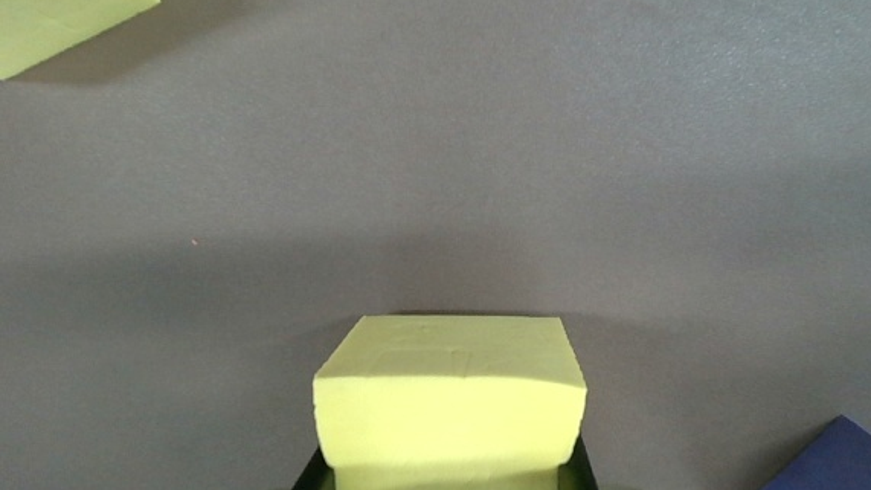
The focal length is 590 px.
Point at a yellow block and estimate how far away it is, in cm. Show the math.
Position in the image: (449, 415)
Opposite edges: (328, 459), (565, 459)
Apparent size = 565 - 328 = 237 px
Real size ~ 5.3 cm
Depth = focal length * real size / apparent size = 590 * 5.3 / 237 = 13.2 cm
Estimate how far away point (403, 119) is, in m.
0.191
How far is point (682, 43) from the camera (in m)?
0.187
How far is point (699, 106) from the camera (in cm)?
18.9
